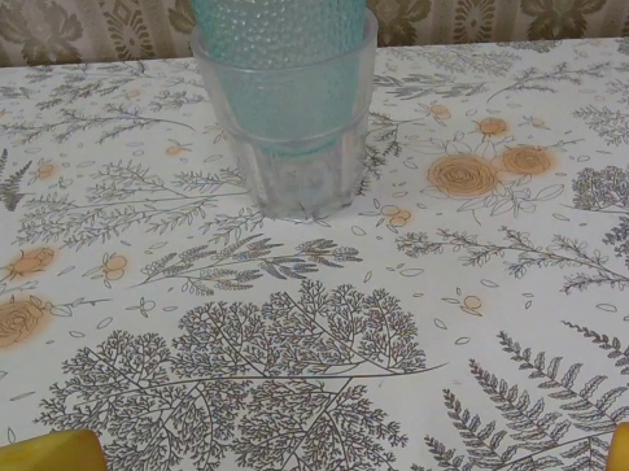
How far into the scene is the surface at [502, 453], counting from the camera (m)?
Answer:
0.173 m
Depth of the surface at [416, 251] from the viewer (m)?
Answer:
0.249 m
In this image, is the surface at [288, 318] over 0.11 m away from the camera? Return a boolean.
Answer:
True
Is the gap between the camera and the surface at [271, 22] smaller than 0.1 m? Return a boolean.
Answer:
False
need distance the surface at [330, 258] to the surface at [502, 453]
Measure in m.
Answer:
0.118 m
From the camera, how far is the surface at [330, 258] (m)?
Answer:
0.251 m
